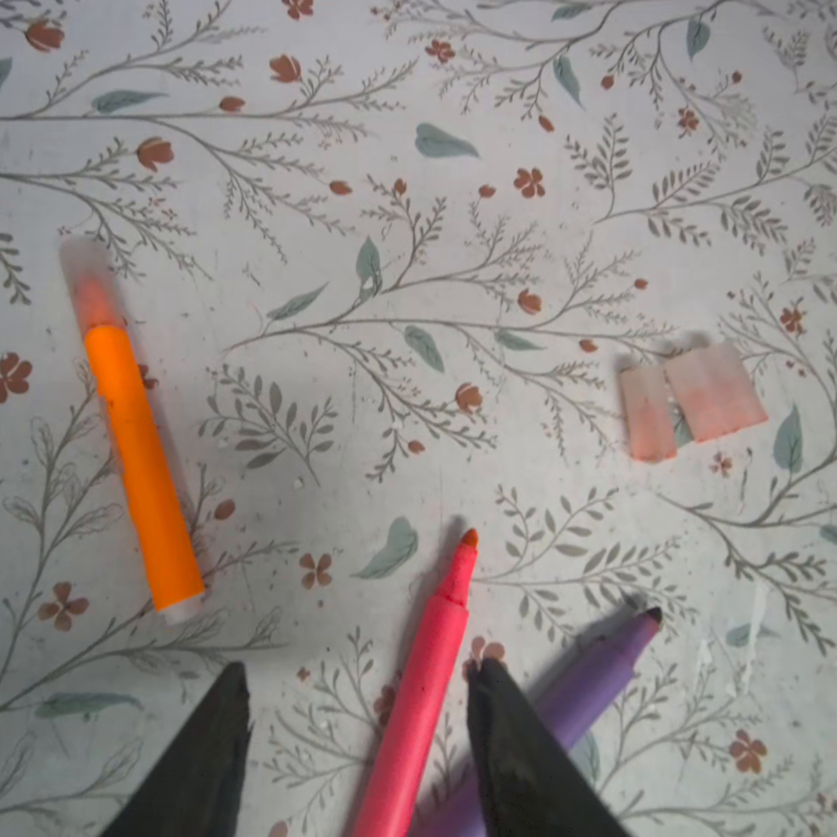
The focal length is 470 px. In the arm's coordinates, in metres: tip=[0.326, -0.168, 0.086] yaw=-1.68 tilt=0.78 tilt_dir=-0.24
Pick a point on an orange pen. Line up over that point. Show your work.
Orange pen: at (147, 480)
Spot straight below the gripper: (327, 644)
Gap right in the image ≈ -0.061 m
Gap up in the image ≈ 0.050 m
Image right, in the arm's axes = (cos(yaw), sin(yaw)) = (cos(-1.68), sin(-1.68)) = (-0.109, -0.994)
Image up, in the arm's axes = (-sin(yaw), cos(yaw)) = (0.994, -0.109)
Move = gap right · image right + gap up · image up = -0.061 · (-0.109, -0.994) + 0.050 · (0.994, -0.109) = (0.056, 0.055) m
Goal = tip + move = (0.326, -0.168) + (0.056, 0.055) = (0.382, -0.113) m
Length of the move = √(0.056² + 0.055²) = 0.078 m
Lined up already (within 0.02 m)? 0.078 ≥ 0.02, so no
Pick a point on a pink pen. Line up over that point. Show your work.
Pink pen: at (408, 739)
Spot straight below the gripper: (327, 644)
Gap right in the image ≈ 0.026 m
Gap up in the image ≈ -0.025 m
Image right, in the arm's axes = (cos(yaw), sin(yaw)) = (cos(-1.68), sin(-1.68)) = (-0.109, -0.994)
Image up, in the arm's axes = (-sin(yaw), cos(yaw)) = (0.994, -0.109)
Move = gap right · image right + gap up · image up = 0.026 · (-0.109, -0.994) + (-0.025) · (0.994, -0.109) = (-0.028, -0.023) m
Goal = tip + move = (0.326, -0.168) + (-0.028, -0.023) = (0.298, -0.191) m
Length of the move = √((-0.028)² + (-0.023)²) = 0.036 m
Lined up already (within 0.02 m)? 0.036 ≥ 0.02, so no
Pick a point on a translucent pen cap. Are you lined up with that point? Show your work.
Translucent pen cap: at (91, 283)
Spot straight below the gripper: (327, 644)
Gap right in the image ≈ -0.089 m
Gap up in the image ≈ 0.117 m
Image right, in the arm's axes = (cos(yaw), sin(yaw)) = (cos(-1.68), sin(-1.68)) = (-0.109, -0.994)
Image up, in the arm's axes = (-sin(yaw), cos(yaw)) = (0.994, -0.109)
Move = gap right · image right + gap up · image up = -0.089 · (-0.109, -0.994) + 0.117 · (0.994, -0.109) = (0.126, 0.076) m
Goal = tip + move = (0.326, -0.168) + (0.126, 0.076) = (0.452, -0.092) m
Length of the move = √(0.126² + 0.076²) = 0.147 m
Lined up (within 0.02 m)? 0.147 ≥ 0.02, so no
